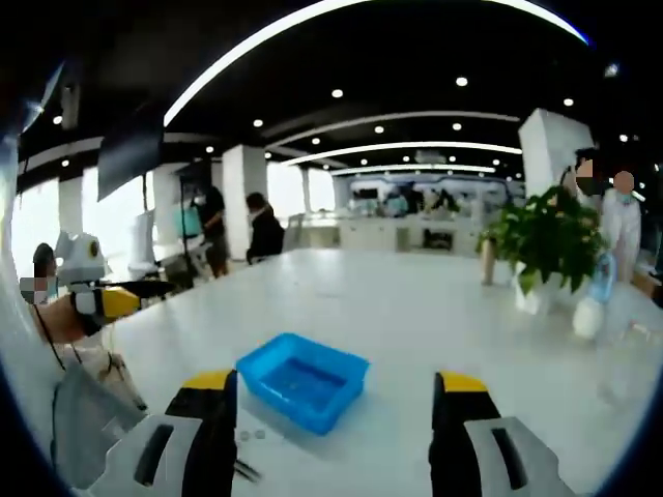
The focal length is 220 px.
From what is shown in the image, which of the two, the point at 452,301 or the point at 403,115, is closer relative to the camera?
the point at 452,301

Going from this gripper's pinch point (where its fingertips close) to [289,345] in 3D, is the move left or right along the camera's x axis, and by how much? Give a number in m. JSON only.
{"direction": "left", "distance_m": 0.080}

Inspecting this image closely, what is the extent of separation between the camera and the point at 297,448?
0.646 ft

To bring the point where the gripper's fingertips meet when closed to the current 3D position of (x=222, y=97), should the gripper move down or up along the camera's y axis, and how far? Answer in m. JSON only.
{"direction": "up", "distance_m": 2.263}

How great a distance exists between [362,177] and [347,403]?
4.50 meters

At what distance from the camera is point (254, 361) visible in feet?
0.97

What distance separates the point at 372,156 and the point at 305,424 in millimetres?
5089

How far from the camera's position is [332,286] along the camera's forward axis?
768 mm

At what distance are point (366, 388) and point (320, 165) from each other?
16.195 ft

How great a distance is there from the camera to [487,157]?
379.4 centimetres

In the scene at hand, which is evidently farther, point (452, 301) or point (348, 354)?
point (452, 301)

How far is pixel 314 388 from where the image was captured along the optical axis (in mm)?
304

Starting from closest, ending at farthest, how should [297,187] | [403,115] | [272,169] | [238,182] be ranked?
[403,115] → [238,182] → [272,169] → [297,187]

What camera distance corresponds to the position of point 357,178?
4279 mm

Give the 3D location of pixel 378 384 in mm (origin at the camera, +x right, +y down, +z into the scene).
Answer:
(69, 186, 303)

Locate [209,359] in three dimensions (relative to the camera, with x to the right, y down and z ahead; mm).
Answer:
(-263, 200, 381)

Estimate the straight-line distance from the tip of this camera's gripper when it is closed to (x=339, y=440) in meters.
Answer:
0.17

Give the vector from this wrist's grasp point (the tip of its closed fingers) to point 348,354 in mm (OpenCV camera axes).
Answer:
(17, 72, 184)

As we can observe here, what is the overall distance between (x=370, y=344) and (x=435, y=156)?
198.34 inches

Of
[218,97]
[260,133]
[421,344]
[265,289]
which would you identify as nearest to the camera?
[421,344]

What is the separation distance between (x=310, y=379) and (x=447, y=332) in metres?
0.29

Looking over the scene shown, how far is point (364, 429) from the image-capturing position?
22.2 centimetres

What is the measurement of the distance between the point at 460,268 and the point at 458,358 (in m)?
0.57

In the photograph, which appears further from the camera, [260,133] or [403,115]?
[260,133]

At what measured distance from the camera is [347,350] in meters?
0.40

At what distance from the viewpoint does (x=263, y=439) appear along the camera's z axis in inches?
8.18

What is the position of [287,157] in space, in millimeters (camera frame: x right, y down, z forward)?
(-1062, -2437, 4497)
